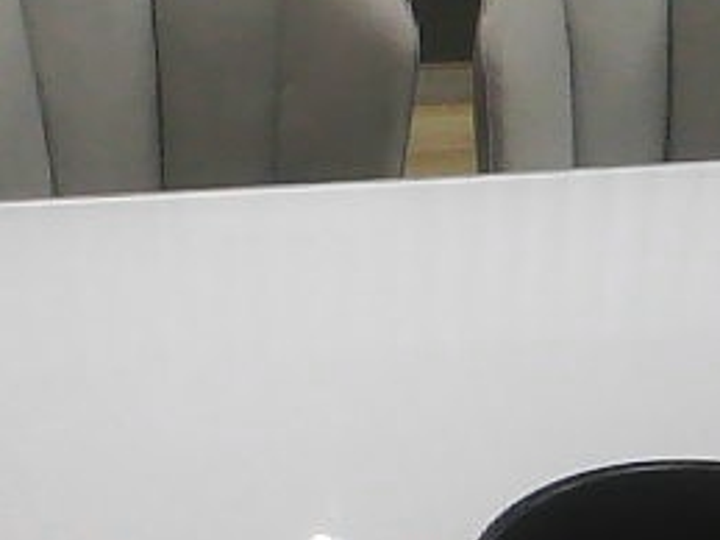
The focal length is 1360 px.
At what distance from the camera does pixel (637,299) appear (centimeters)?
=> ~79.4 centimeters
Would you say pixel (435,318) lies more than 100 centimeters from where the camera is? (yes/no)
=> No
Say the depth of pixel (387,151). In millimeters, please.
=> ~1332 millimeters
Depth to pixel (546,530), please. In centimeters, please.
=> ~45.4 centimeters
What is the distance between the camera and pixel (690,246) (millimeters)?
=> ~866 millimeters
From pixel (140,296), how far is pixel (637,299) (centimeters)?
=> ~28.9 centimeters
